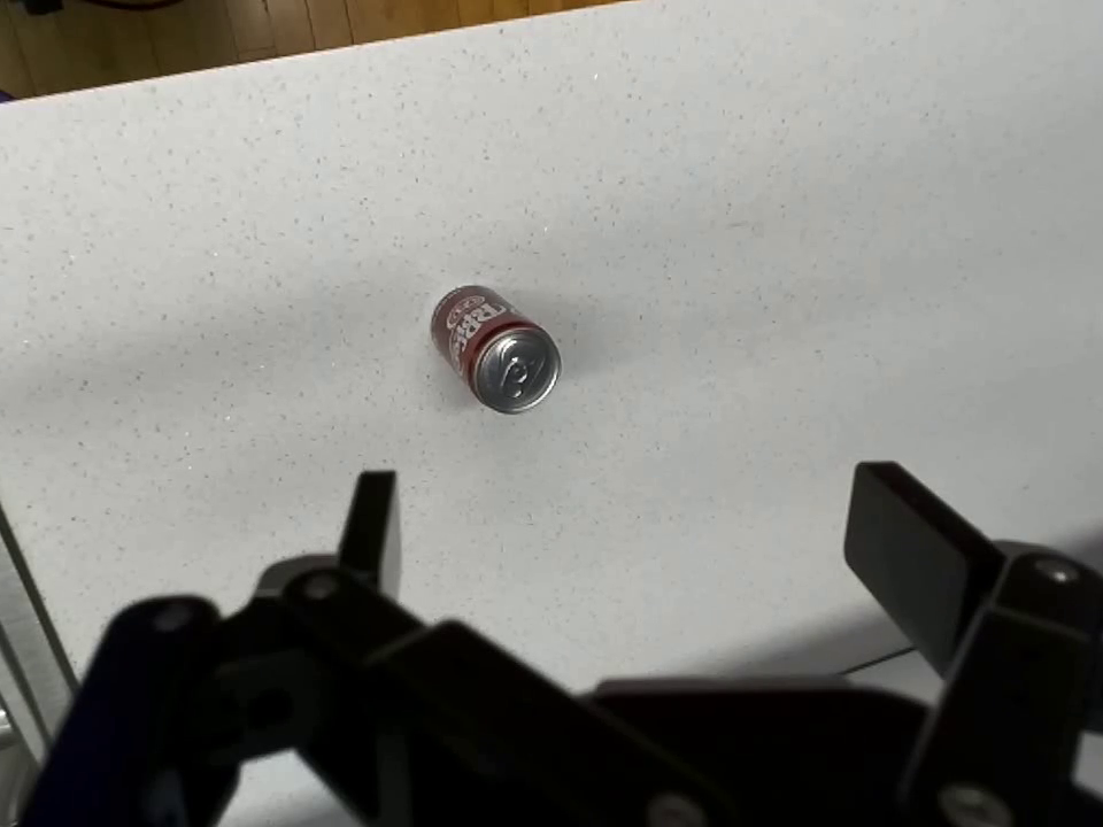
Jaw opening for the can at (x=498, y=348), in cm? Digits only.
5.3
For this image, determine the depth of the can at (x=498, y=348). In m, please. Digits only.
0.484
